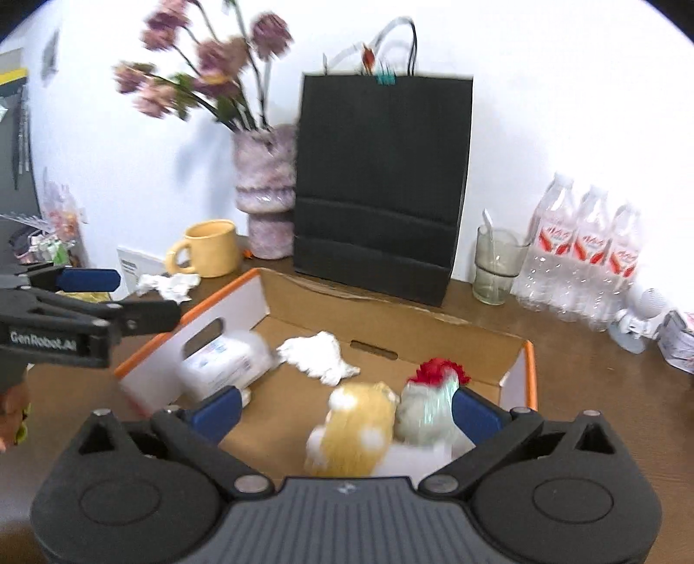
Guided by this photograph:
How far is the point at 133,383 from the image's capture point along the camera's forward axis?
0.813 feet

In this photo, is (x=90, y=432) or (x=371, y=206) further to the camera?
(x=371, y=206)

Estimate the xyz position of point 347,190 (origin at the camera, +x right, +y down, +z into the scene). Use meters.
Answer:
(-0.001, -0.177, 0.449)

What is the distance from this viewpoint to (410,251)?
17.77 inches

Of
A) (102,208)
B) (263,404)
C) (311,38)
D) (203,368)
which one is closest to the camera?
(203,368)

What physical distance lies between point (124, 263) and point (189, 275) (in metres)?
0.893

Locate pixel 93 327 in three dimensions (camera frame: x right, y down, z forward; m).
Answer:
(-0.110, 0.007, 0.108)

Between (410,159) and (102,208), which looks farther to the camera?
(102,208)

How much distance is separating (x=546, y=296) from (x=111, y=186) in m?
1.375

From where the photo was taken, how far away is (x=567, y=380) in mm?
339

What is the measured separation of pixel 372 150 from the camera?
15.92 inches

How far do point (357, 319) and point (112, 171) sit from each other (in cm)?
113.5

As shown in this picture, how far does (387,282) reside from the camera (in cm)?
48.7

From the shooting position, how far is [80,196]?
106.5 cm

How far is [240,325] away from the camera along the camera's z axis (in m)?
0.385

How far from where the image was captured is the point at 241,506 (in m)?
0.048

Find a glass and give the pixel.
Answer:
(497, 267)

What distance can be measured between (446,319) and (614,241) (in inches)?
12.82
